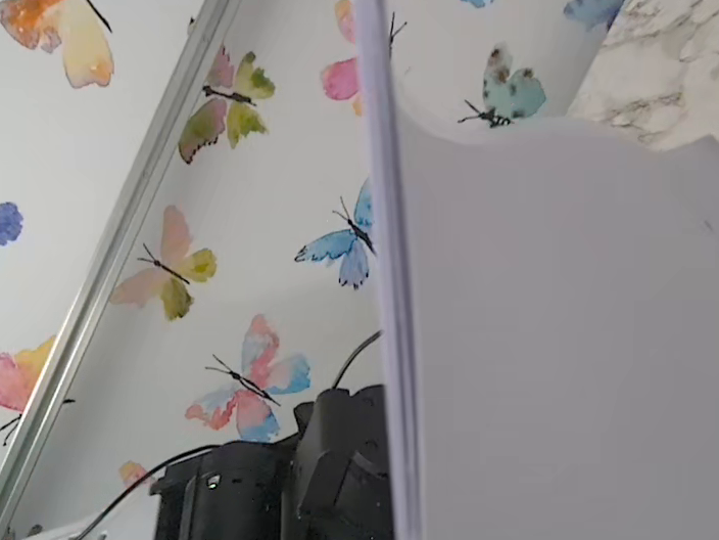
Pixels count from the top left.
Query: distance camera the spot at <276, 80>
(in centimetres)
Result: The spot at <276, 80> sits about 75.0 centimeters away.
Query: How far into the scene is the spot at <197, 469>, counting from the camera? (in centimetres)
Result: Maybe 42.3 centimeters.
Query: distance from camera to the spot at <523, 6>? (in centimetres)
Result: 79.0 centimeters, roughly.
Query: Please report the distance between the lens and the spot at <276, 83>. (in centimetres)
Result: 75.1 centimeters from the camera.
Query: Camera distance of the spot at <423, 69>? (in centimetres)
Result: Around 78.6 centimeters.
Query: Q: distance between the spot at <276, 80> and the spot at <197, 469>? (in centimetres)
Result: Roughly 44.7 centimeters.
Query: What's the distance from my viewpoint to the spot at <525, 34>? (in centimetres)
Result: 80.1 centimeters from the camera.
